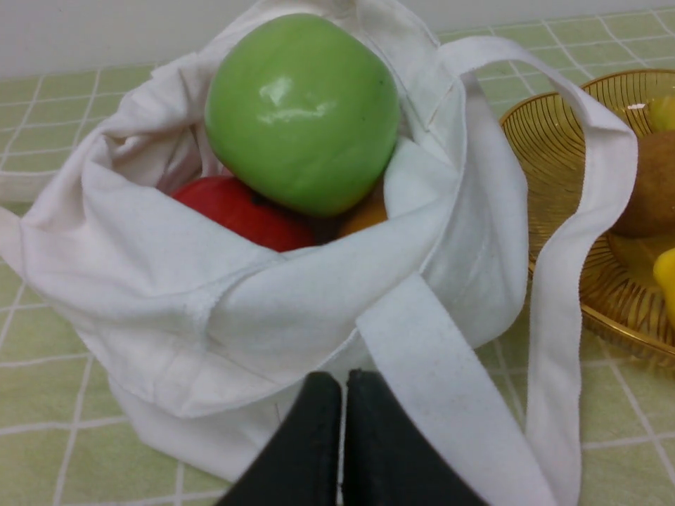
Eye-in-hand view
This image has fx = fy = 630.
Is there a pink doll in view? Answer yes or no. No.
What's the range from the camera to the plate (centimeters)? ~39.3 cm.
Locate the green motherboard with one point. Green motherboard not found.
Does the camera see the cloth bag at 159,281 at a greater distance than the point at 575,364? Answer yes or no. No.
